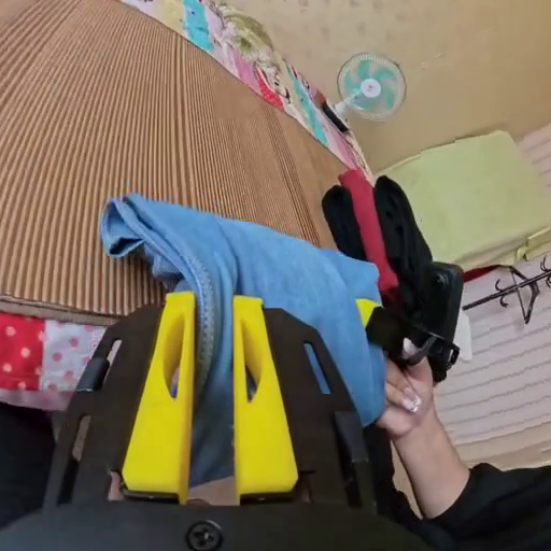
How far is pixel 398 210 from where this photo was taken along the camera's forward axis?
0.828 metres

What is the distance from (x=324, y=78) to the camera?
5.538 ft

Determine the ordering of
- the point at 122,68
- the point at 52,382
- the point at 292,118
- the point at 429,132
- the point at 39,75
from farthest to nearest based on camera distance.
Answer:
the point at 429,132 > the point at 292,118 > the point at 122,68 > the point at 39,75 > the point at 52,382

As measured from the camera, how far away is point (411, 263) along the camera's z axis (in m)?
0.749

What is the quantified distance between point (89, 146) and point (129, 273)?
0.196 metres

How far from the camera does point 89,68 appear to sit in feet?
1.298

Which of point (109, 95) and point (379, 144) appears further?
point (379, 144)

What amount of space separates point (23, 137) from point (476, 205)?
258.6 centimetres

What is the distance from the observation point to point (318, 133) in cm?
124.1

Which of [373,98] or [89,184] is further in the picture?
[373,98]

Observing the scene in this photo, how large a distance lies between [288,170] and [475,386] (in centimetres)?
256.6

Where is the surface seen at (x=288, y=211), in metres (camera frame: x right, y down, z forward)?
(0.034, -0.152, 0.721)

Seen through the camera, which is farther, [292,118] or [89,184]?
[292,118]

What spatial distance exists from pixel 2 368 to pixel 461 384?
10.013 feet

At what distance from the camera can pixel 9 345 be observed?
198 mm

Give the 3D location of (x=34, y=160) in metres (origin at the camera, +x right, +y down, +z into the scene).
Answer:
(-0.277, -0.146, 0.274)

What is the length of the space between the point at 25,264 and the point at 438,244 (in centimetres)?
237.5

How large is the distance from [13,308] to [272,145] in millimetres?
760

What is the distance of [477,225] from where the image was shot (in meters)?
2.017

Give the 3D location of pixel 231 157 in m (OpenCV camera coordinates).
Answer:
(-0.085, -0.251, 0.617)

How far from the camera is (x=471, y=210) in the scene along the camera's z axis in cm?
205.7

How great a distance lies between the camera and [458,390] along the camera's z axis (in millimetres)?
2390

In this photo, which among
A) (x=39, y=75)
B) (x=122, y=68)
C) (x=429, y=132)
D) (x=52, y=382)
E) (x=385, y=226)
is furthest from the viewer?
(x=429, y=132)
